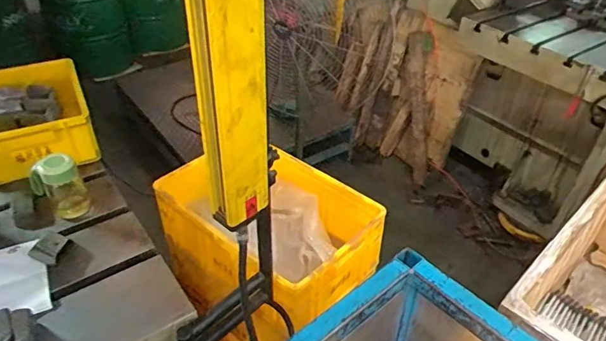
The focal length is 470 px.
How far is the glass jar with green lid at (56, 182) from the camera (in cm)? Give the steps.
Endpoints: (45, 156), (74, 220)
True span ~ 14.2 cm
Apparent span = sqrt((74 - 45)**2 + (220 - 156)**2) = 70 px
Distance = focal length * true span / apparent span = 470 * 14.2 / 70 = 95.3 cm
